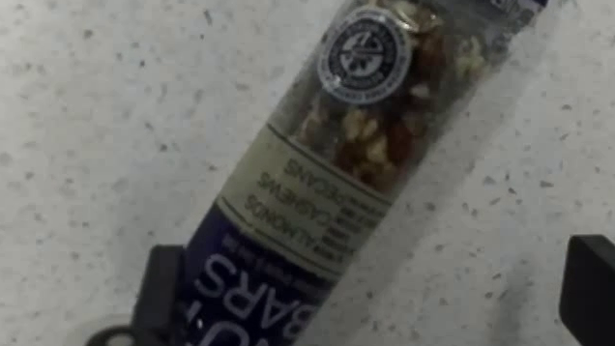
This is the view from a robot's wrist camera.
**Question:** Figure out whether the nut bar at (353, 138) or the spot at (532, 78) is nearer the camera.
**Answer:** The nut bar at (353, 138).

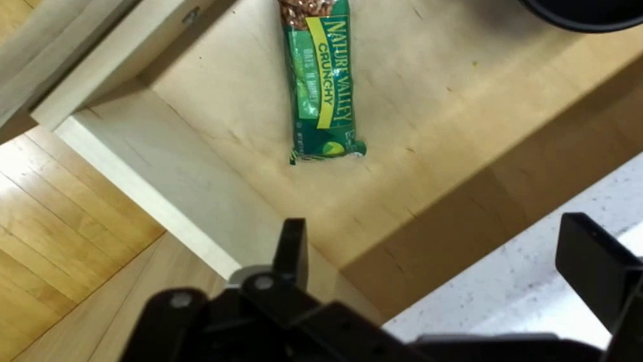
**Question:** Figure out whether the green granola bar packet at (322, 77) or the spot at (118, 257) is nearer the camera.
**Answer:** The green granola bar packet at (322, 77).

